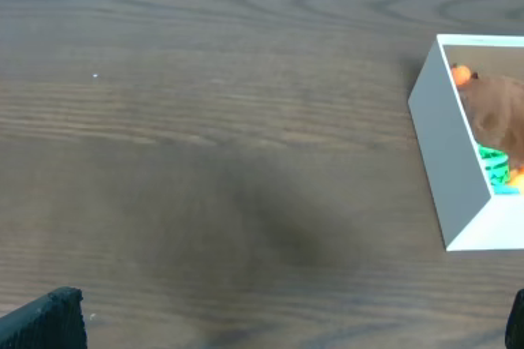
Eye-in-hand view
[request] What's the horizontal offset of the brown plush from the tool tip in this view? (Unit: millimeters) Leave out the unit. Count left as positive.
[reply] -203
[request] camera to the brown plush distance pls
(Unit: millimeters) Leave out the unit.
[reply] 409
